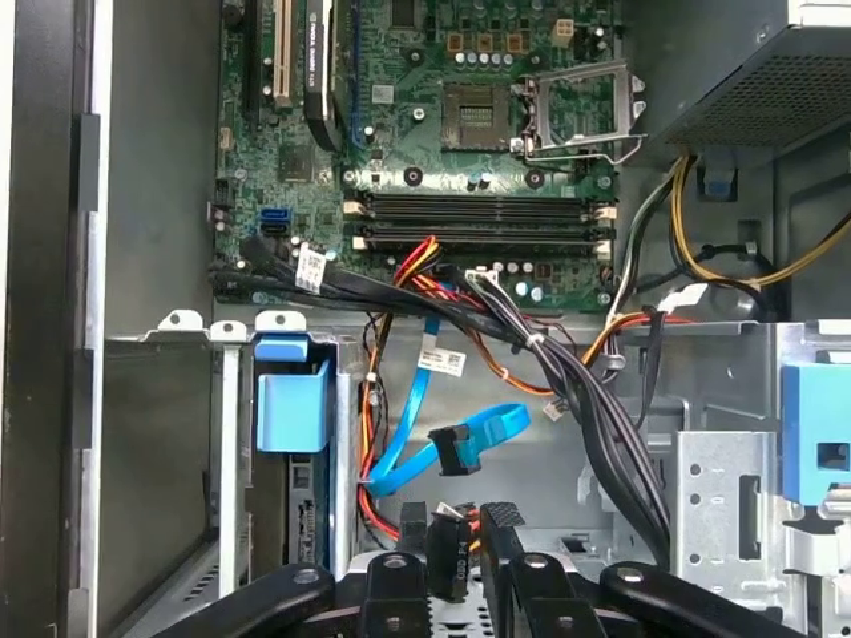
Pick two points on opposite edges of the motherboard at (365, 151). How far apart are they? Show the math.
Real span: about 22.9 cm
Opposite edges: (218, 149), (599, 156)
Span in pixels = sqrt((599 - 218)^2 + (156 - 149)^2) = 381 px
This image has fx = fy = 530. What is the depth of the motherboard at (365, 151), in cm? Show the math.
Distance from the camera = focal length * real span / span in pixels = 530 * 22.9 / 381 = 31.9 cm
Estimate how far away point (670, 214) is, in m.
0.308
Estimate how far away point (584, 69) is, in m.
0.308
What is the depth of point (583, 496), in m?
0.278
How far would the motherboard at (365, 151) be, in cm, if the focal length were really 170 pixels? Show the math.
Distance from the camera = focal length * real span / span in pixels = 170 * 22.9 / 381 = 10.2 cm
